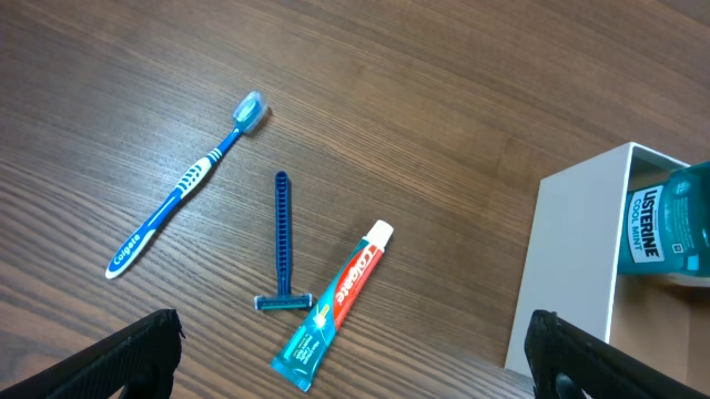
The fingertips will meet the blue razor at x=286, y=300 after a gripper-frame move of 5.3 cm left, 12.2 cm down and 14.8 cm forward.
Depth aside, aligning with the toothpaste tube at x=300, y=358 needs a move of 4.2 cm left and 15.7 cm down.
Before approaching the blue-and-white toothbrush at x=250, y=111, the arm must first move 8.9 cm left and 0.6 cm up.
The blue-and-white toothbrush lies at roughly 30.4 cm from the camera.
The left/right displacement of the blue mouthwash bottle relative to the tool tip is 21.6 cm right.
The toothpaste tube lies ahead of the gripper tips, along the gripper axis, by 12.2 cm.
